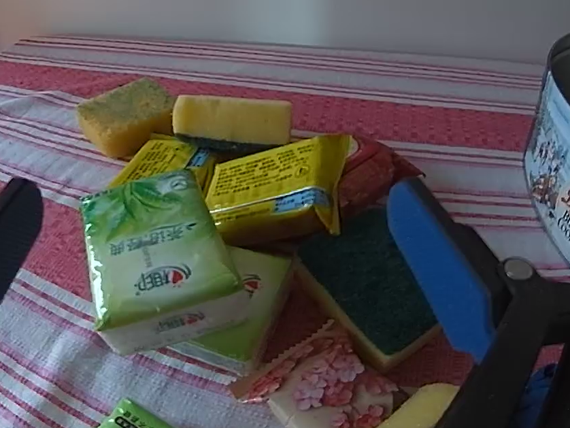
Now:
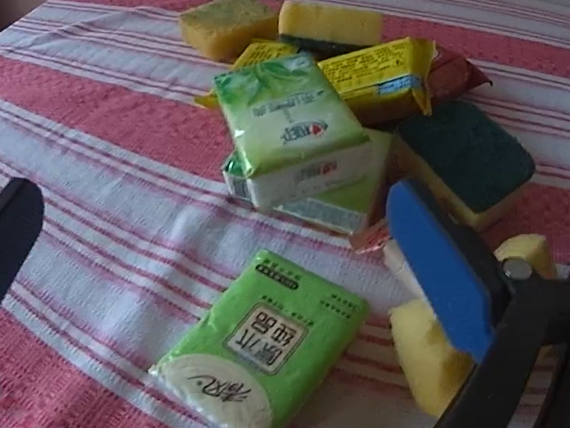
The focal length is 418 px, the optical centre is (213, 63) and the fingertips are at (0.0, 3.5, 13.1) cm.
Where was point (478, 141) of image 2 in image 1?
[395, 263]
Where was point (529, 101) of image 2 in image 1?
[469, 188]
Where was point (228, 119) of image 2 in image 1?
[90, 251]
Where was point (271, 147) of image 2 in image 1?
[122, 298]
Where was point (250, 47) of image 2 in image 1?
[147, 145]
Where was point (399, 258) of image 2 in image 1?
[288, 411]
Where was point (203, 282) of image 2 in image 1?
[77, 416]
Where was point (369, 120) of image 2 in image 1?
[265, 238]
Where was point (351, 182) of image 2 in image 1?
[229, 326]
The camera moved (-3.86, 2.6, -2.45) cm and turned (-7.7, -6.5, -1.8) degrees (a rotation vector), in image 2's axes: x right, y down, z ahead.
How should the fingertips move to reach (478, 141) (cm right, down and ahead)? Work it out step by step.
In image 1: (395, 263)
Lens distortion: too large to triangulate
Estimated depth ≈ 16.5 cm
Right of the camera ≈ 12.5 cm
Down from the camera ≈ 3.6 cm
From the fingertips = (right, down, depth) - fingertips = (12.5, 3.6, 16.5) - (0.0, 3.5, 13.1) = (12.5, 0.1, 3.4) cm
Would the fingertips close on that exact spot? no
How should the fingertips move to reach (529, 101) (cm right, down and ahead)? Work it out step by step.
In image 1: (469, 188)
Lens distortion: too large to triangulate
Estimated depth ≈ 21.6 cm
Right of the camera ≈ 20.8 cm
Down from the camera ≈ 2.5 cm
From the fingertips = (right, down, depth) - fingertips = (20.8, 2.5, 21.6) - (0.0, 3.5, 13.1) = (20.8, -1.0, 8.5) cm
Would the fingertips close on that exact spot? no
